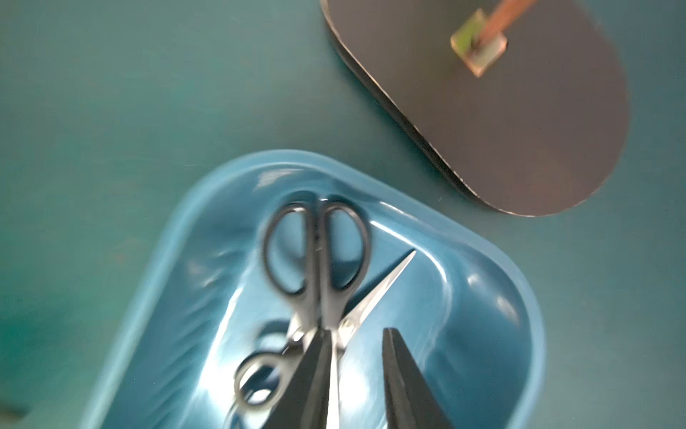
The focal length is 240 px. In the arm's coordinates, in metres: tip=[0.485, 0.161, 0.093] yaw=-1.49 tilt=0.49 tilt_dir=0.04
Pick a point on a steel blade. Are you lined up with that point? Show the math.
Steel blade: at (379, 289)
Going straight down, the gripper lands at: (346, 302)
Gap right in the image ≈ 0.022 m
Gap up in the image ≈ 0.004 m
Image right, in the arm's axes = (cos(yaw), sin(yaw)) = (cos(-1.49), sin(-1.49)) = (0.081, -0.997)
Image up, in the arm's axes = (-sin(yaw), cos(yaw)) = (0.997, 0.081)
Move = gap right × image right + gap up × image up = 0.022 × (0.081, -0.997) + 0.004 × (0.997, 0.081) = (0.006, -0.022) m
New position = tip + move = (0.485, 0.161) + (0.006, -0.022) = (0.491, 0.139) m
Length of the move = √(0.006² + (-0.022)²) = 0.023 m
Lined up (within 0.02 m)? 0.023 ≥ 0.02, so no
